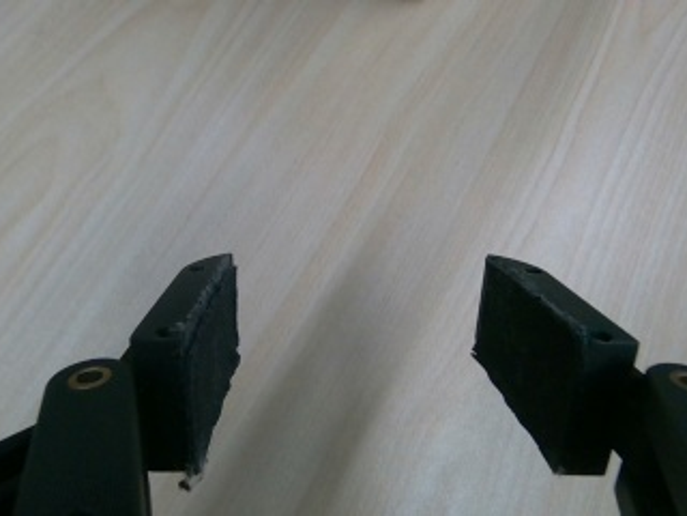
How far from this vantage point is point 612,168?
0.632ft

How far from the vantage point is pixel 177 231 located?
165 mm

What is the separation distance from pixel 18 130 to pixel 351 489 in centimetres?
17.6

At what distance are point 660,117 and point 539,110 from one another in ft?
0.173

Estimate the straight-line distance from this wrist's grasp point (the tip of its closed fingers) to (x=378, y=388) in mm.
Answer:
59

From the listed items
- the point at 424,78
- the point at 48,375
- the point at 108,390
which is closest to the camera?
the point at 108,390

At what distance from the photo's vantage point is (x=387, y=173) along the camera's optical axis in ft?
0.593

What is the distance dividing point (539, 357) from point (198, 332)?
59 millimetres

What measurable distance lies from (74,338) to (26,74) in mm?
107

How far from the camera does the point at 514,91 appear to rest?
7.76 inches

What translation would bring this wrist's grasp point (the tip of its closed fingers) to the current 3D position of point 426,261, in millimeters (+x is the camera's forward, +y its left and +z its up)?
(59, -27, 6)

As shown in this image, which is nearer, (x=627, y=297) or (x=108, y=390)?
(x=108, y=390)

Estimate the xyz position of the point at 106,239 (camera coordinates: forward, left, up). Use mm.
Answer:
(161, 85, 7)

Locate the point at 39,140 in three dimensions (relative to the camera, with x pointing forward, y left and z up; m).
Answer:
(0.168, 0.114, 0.044)

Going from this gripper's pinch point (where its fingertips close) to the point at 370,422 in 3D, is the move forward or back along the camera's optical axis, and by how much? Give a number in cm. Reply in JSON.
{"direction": "forward", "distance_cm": 4.2}

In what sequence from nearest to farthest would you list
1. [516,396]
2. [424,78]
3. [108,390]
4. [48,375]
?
[108,390] → [516,396] → [48,375] → [424,78]

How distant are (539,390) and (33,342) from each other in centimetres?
15.3

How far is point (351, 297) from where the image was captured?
6.54 inches

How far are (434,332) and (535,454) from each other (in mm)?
52

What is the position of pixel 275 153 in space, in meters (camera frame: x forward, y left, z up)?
(0.178, 0.026, 0.040)

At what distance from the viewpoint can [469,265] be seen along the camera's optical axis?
0.174 m

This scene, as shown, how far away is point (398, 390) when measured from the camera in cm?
16.0

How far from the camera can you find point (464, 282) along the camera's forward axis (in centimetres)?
17.2

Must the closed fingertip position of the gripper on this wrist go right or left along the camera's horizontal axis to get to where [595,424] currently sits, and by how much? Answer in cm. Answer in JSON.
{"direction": "right", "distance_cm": 3.7}

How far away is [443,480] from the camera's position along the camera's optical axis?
154 mm

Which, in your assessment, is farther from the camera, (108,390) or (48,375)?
(48,375)
